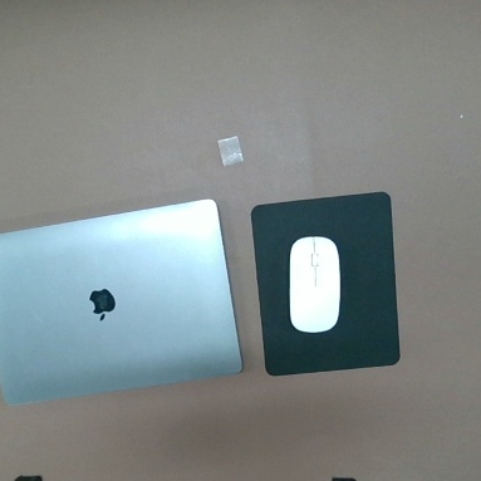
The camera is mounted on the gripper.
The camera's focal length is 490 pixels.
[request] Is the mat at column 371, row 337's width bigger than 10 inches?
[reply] no
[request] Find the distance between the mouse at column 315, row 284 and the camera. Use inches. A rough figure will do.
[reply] roughly 23 inches
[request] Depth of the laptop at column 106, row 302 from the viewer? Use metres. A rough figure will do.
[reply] roughly 0.58 metres
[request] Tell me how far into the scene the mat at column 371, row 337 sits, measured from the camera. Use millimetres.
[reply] roughly 586 millimetres
